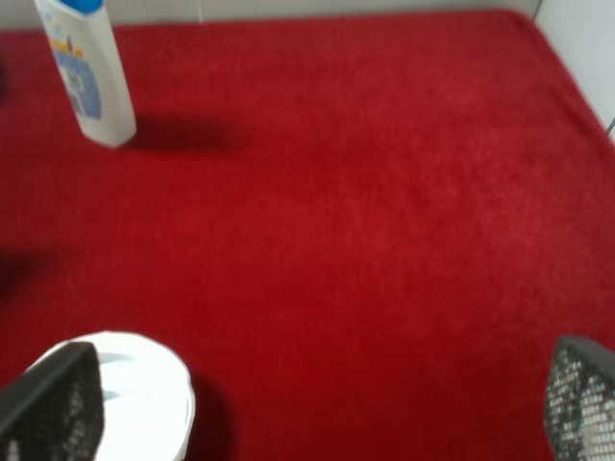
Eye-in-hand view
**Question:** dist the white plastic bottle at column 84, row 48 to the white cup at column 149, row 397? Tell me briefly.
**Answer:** Close to 24.4 centimeters.

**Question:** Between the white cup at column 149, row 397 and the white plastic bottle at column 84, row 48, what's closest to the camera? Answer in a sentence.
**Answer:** The white cup is nearer.

